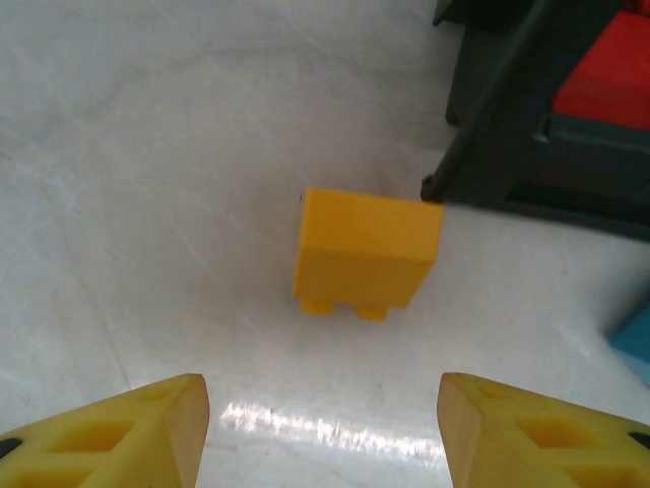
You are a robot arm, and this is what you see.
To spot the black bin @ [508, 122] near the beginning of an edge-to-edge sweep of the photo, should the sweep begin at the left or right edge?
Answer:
right
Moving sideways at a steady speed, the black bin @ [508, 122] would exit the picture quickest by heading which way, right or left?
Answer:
right
